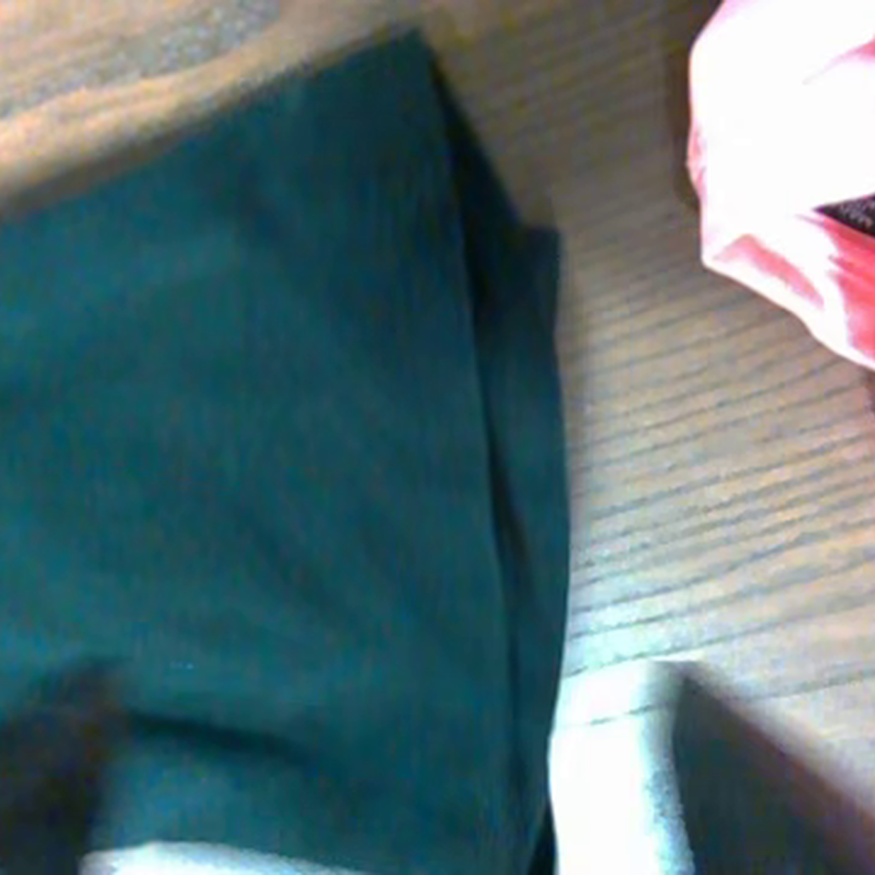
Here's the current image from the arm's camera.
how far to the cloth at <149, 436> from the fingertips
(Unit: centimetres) 12.0 centimetres from the fingertips.
